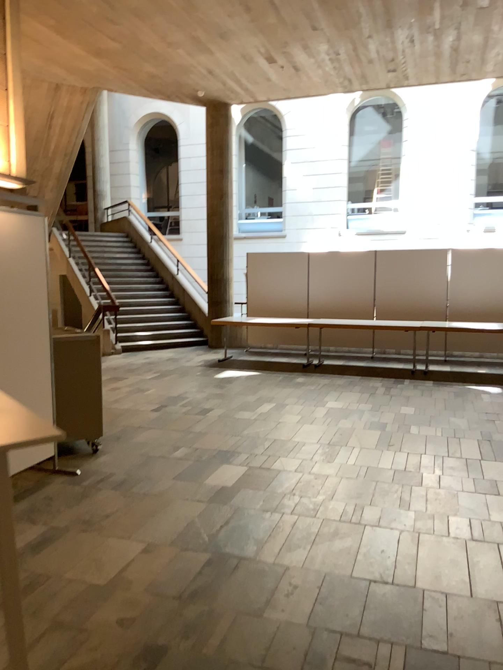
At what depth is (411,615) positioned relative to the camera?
2.46 metres

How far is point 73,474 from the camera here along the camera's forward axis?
4.15 meters

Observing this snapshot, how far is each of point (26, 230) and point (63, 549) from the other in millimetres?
2109

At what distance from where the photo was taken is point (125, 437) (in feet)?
16.1

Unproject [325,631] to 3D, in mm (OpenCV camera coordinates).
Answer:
(314, 1281, 2357)

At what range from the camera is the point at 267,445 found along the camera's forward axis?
4.77m

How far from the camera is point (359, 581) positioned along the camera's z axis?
273 cm

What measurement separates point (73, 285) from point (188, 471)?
1689mm

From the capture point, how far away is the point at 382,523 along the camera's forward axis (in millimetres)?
3365

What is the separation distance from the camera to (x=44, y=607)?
2.53 m

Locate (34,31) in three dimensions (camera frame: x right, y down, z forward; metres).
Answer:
(-1.59, -2.18, 4.11)

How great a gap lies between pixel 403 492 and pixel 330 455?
2.67 feet

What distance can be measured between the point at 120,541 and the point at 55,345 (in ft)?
5.65

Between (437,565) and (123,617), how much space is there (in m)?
1.59

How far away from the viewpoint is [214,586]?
269cm

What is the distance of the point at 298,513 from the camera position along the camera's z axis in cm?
352

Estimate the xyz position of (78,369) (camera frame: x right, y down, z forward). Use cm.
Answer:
(-137, 33, 446)
